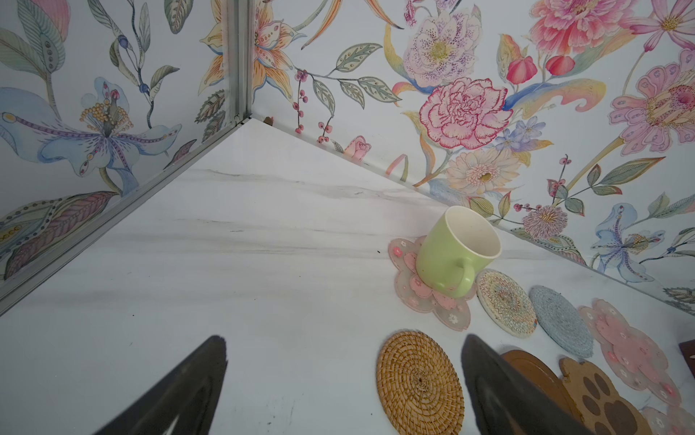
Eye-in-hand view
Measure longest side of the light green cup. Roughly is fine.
Approx. 12cm
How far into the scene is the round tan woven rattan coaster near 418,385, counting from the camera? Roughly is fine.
Approx. 28cm
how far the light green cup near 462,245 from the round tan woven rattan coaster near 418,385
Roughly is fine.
Approx. 16cm
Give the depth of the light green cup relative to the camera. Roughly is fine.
Approx. 30cm
